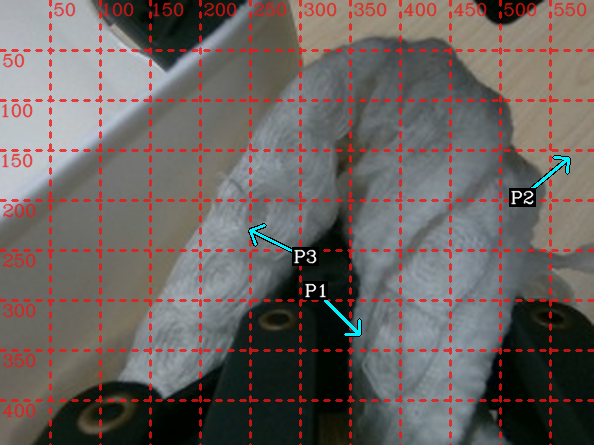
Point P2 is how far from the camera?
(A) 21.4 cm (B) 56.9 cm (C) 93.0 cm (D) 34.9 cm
(A) 21.4 cm
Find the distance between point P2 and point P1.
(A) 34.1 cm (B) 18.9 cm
(B) 18.9 cm
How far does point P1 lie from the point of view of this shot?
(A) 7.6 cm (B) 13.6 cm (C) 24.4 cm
(A) 7.6 cm
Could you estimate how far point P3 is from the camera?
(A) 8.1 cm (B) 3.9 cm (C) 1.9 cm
(A) 8.1 cm
